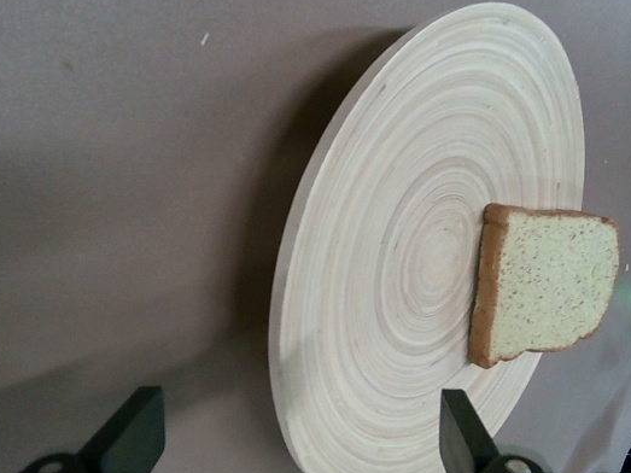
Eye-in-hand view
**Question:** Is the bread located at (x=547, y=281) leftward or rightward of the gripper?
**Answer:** right

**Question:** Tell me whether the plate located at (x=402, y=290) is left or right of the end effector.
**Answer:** right

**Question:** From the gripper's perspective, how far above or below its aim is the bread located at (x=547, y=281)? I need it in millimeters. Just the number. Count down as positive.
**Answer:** -2

